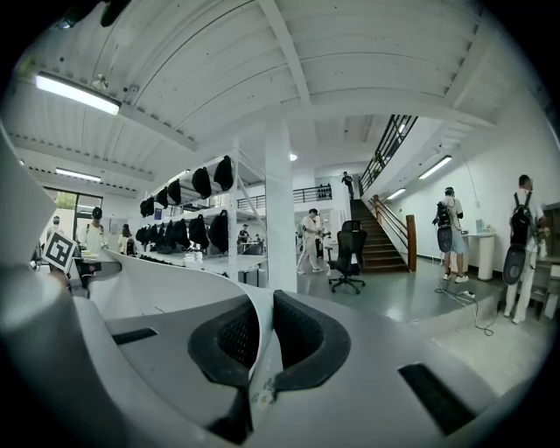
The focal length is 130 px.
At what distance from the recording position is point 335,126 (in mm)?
4338

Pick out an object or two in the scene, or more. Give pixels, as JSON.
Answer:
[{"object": "cloth", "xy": [263, 351]}]

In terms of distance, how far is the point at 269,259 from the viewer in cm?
120.1

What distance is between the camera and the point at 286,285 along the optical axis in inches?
45.46

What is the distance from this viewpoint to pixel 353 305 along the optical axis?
1398mm

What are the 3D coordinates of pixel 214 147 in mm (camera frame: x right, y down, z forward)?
(-956, -1186, 1724)

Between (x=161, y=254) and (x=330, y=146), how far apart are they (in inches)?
265.42

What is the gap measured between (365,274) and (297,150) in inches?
208.14

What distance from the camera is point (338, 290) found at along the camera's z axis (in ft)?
6.374

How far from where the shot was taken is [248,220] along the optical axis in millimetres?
1387

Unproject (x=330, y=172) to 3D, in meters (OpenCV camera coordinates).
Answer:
(2.608, -2.642, 6.104)

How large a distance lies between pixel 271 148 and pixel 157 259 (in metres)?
1.832

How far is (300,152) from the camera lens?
542.6 cm

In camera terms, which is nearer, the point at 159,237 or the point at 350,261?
the point at 159,237

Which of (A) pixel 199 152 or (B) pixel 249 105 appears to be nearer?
(B) pixel 249 105

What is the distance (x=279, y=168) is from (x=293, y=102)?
0.919m

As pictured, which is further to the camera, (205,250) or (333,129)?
(333,129)

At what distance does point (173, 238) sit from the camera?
3.143 feet
